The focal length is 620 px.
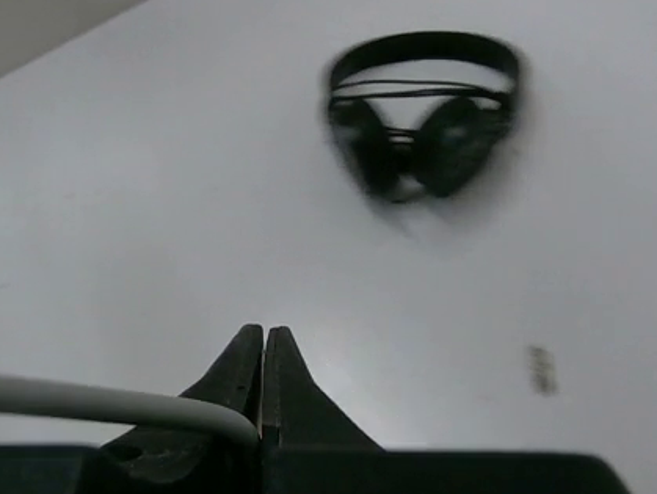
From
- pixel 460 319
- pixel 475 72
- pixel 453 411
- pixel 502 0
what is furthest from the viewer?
pixel 502 0

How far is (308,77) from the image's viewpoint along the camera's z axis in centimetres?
54.1

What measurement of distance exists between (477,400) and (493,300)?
6.7 centimetres

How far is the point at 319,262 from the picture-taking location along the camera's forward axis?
43.5cm

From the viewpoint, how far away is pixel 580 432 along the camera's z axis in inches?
13.58

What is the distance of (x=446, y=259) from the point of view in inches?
16.50

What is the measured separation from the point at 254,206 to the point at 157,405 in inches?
15.64

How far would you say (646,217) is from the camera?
0.410 meters

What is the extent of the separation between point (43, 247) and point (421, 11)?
0.387 m

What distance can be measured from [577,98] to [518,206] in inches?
4.29

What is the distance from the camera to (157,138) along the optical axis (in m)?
0.535

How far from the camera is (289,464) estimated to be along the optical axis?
0.110 feet

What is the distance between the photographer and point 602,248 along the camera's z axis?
0.403 meters

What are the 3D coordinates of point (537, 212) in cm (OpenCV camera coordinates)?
(14.0, -2.3, 42.6)

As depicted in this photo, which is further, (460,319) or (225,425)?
(460,319)

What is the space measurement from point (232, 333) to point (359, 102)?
18.1 centimetres

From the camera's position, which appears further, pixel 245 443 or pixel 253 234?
pixel 253 234

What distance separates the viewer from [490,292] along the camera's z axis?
400mm

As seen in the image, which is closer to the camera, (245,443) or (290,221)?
(245,443)

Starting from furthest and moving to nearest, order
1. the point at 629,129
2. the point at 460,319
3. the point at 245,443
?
1. the point at 629,129
2. the point at 460,319
3. the point at 245,443

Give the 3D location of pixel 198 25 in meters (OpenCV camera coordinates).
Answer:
(-0.130, -0.221, 0.611)

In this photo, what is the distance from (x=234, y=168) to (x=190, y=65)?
0.147 m

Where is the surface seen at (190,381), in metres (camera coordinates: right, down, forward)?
(-0.092, 0.089, 0.402)
